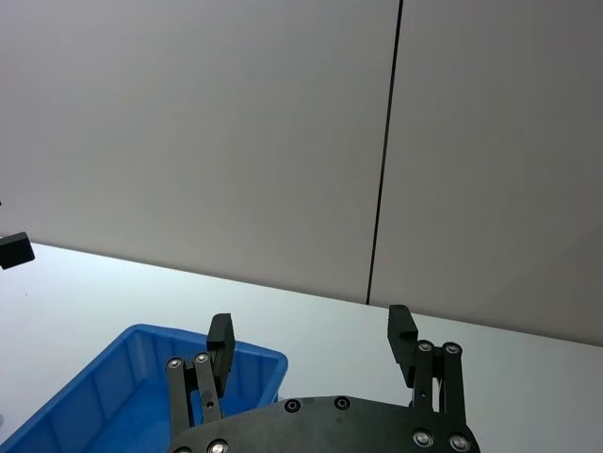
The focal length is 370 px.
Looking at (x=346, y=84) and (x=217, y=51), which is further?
(x=217, y=51)

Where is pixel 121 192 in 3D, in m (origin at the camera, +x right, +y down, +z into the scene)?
(-0.307, -0.060, 0.635)

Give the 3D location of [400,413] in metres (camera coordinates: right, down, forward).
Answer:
(0.027, 0.051, 0.100)

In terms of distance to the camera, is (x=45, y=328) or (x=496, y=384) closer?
(x=496, y=384)

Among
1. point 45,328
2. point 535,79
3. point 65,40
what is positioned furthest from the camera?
point 65,40

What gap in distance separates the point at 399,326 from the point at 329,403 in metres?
0.06

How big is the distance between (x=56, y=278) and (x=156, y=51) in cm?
39.8

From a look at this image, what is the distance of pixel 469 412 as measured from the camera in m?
0.39

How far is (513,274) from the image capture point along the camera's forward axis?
495 millimetres

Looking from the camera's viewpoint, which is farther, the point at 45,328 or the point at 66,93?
the point at 66,93

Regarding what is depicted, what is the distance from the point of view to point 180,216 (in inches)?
24.45

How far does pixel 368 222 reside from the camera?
20.81 inches

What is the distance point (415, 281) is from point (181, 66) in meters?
0.46

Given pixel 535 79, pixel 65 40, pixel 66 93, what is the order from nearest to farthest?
pixel 535 79 < pixel 65 40 < pixel 66 93

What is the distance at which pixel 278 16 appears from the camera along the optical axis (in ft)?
1.52

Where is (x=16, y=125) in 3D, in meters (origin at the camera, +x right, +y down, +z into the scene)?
(-0.490, -0.176, 0.635)

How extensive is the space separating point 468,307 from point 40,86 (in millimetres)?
746

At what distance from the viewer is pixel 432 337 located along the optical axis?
500 mm

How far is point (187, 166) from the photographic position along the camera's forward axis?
1.906 ft

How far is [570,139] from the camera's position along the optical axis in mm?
417

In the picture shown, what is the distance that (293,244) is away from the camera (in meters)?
0.58

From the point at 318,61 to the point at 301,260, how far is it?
0.29 m

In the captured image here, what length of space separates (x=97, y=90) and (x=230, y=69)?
0.23 m
